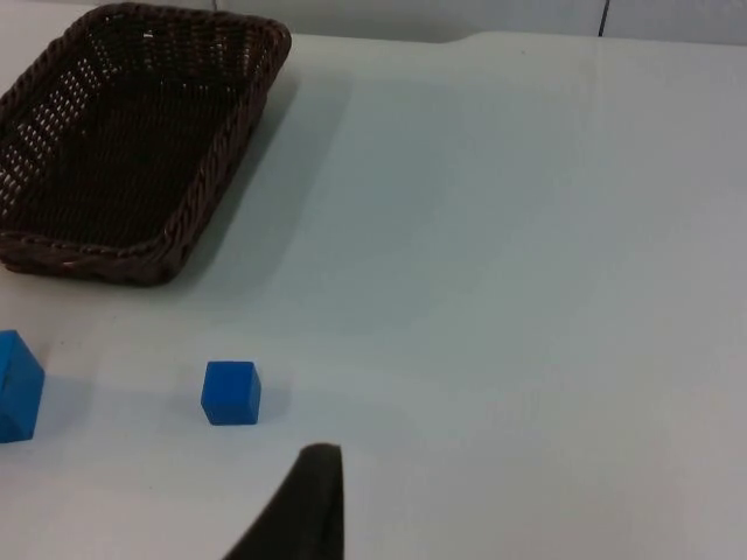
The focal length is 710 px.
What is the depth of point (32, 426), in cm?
45.6
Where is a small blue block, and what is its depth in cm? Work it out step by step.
Location: (230, 392)
Edges: (231, 361), (231, 425)
Apparent size = 425 − 361 = 64 px
Real size ≈ 4.1 cm
Distance = focal length × real size ÷ apparent size = 710 × 4.1 ÷ 64 = 45.5 cm
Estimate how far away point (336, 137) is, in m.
0.628
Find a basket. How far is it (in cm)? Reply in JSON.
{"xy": [228, 146], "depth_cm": 52.0}
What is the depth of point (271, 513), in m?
0.090
